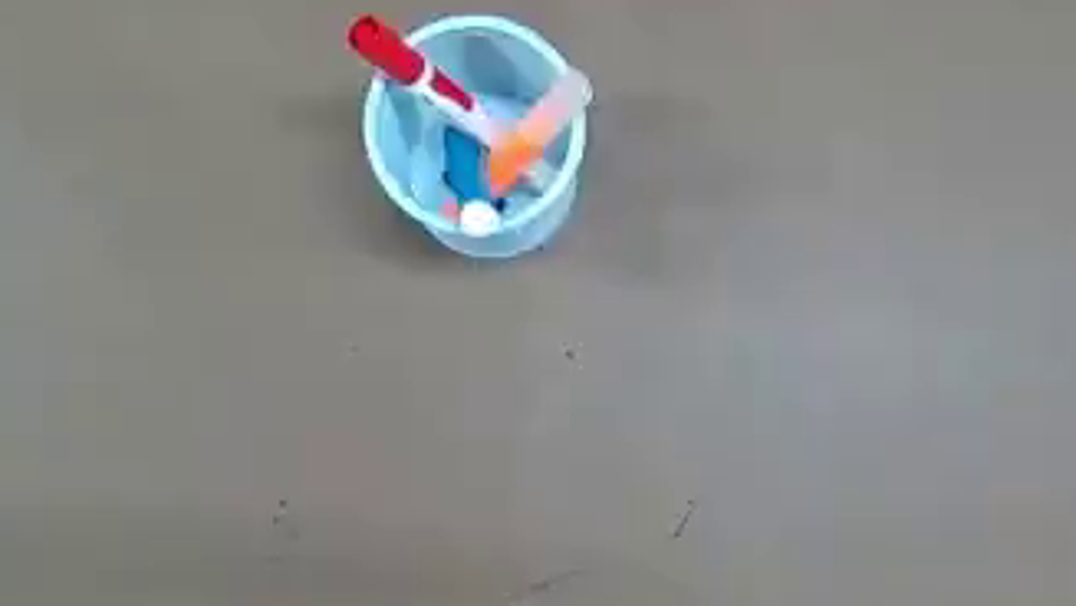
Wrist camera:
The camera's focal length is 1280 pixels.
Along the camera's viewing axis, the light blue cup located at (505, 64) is 55.5 cm out.
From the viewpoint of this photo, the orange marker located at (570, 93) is 51.7 cm away.
